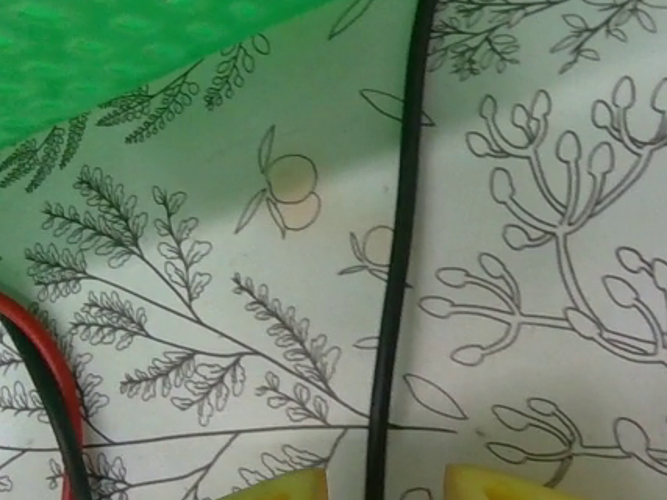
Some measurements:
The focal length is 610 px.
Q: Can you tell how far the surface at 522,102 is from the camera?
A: Approx. 9.4 cm.
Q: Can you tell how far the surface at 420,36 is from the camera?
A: Approx. 9.9 cm.
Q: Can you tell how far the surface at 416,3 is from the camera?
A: Approx. 10.1 cm.
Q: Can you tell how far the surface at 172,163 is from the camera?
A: Approx. 11.6 cm.
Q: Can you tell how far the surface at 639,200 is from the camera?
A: Approx. 8.7 cm.
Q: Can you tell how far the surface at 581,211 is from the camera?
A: Approx. 8.9 cm.
